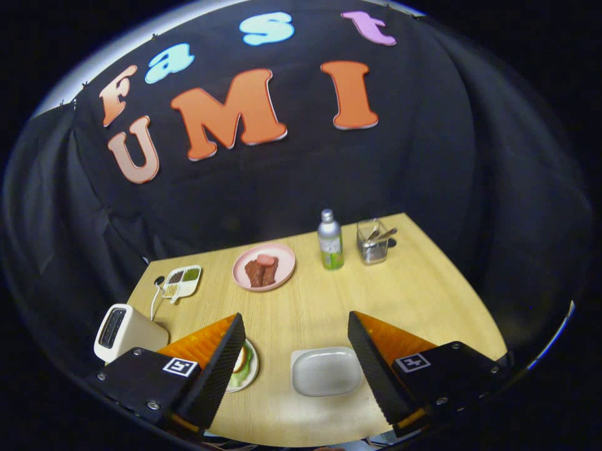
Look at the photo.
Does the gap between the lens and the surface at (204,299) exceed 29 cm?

Yes.

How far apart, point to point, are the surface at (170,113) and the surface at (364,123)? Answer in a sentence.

The distance separating the surface at (170,113) and the surface at (364,123) is roughly 72.5 cm.

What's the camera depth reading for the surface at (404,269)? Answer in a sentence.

Relative to the camera, the surface at (404,269) sits at a depth of 51.2 cm.

